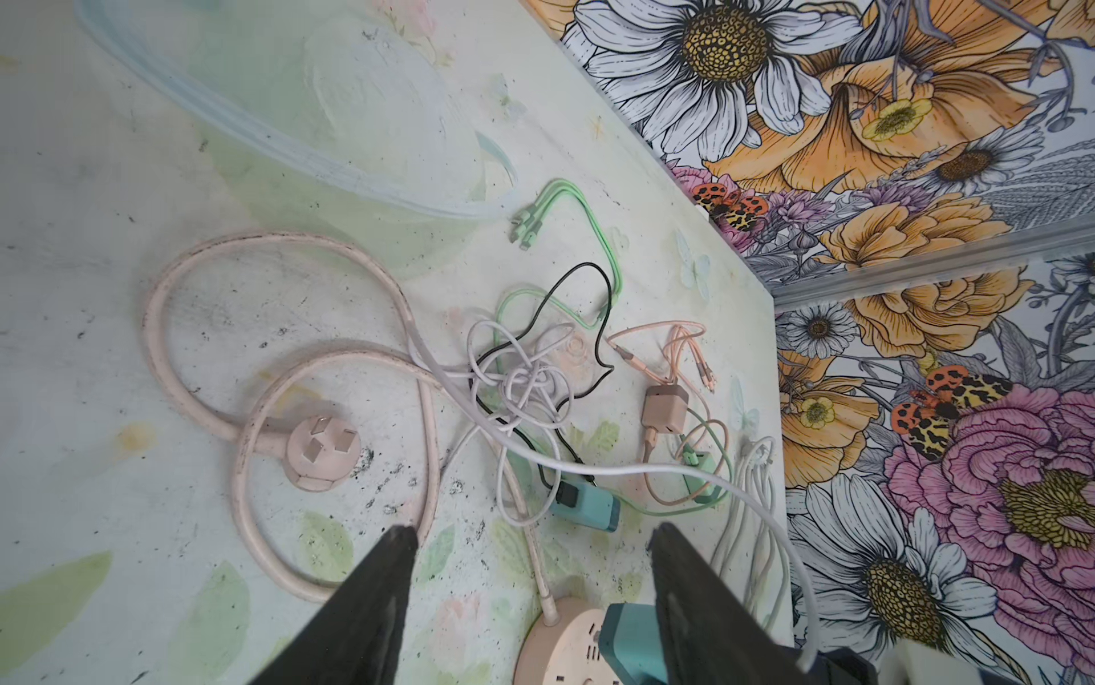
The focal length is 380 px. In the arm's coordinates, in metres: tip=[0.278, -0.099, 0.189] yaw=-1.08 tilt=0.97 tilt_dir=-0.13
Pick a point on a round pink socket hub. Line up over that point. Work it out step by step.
Round pink socket hub: pixel (556, 647)
Spot straight below the gripper: (329, 491)
Gap right in the picture: about 0.158 m
Gap up in the picture: about -0.108 m
Picture right, in the arm's axes = (cos(yaw), sin(yaw)) = (cos(-1.08), sin(-1.08)) = (0.471, -0.882)
Picture up, in the arm's axes = (-sin(yaw), cos(yaw)) = (0.882, 0.471)
Move = gap right * picture right + gap up * picture up = 0.158 * (0.471, -0.882) + (-0.108) * (0.882, 0.471) = (-0.021, -0.190) m
Goal = tip + move = (0.278, -0.099) + (-0.021, -0.190) = (0.257, -0.289) m
Length of the move = sqrt((-0.021)^2 + (-0.190)^2) = 0.191 m
Lined up before moving (within 0.02 m)? 0.191 >= 0.02, so no
